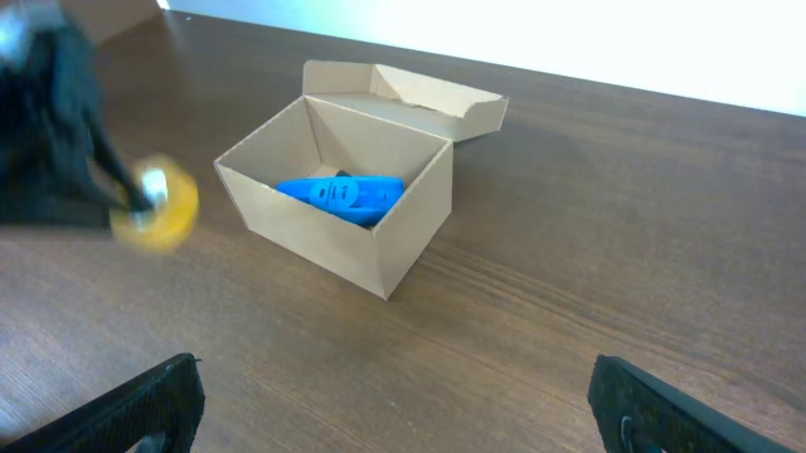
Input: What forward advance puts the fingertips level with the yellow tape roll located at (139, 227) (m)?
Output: About 0.166 meters along the axis.
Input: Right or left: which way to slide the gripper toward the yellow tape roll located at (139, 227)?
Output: Left, I think.
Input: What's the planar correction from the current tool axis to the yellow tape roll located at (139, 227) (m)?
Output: The gripper should go 0.170 meters to the left and 0.039 meters down.
